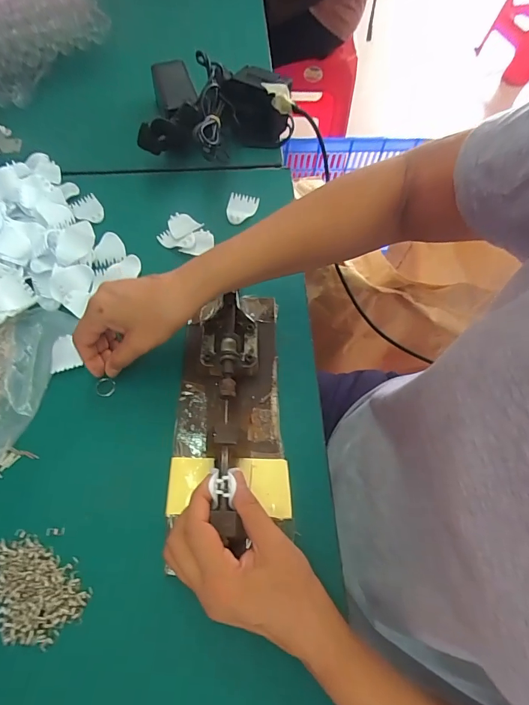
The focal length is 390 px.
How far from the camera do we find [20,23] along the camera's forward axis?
59.3 cm

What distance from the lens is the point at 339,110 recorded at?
1.418 metres

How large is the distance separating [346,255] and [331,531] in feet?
0.832

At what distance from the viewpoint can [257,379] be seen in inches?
15.61

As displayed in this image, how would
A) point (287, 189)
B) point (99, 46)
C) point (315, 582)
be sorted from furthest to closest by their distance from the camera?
point (99, 46) > point (287, 189) > point (315, 582)

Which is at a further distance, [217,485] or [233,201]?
[233,201]

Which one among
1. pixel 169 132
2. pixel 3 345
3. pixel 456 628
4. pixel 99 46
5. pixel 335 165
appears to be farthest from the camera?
pixel 335 165

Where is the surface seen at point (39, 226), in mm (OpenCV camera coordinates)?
(-278, -153, 448)

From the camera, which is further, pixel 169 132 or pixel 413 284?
pixel 413 284

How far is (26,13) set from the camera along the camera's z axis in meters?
0.580

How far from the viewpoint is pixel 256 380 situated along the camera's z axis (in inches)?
15.59

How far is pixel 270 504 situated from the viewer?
13.23 inches

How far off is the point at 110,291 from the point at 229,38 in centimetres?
115.4

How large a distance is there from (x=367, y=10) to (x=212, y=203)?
113.3cm

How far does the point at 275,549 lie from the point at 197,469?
10.3 cm

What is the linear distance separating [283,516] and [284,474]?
0.036 m

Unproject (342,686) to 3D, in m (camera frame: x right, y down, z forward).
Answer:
(0.048, 0.219, 0.251)

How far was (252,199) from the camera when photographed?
518mm

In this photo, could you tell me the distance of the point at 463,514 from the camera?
0.230m

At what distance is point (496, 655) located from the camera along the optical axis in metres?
0.197

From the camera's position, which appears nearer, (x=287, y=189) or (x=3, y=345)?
(x=3, y=345)

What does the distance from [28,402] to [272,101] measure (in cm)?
48.9

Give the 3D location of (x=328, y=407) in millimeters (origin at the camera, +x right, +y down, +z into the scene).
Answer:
(94, 89, 617)
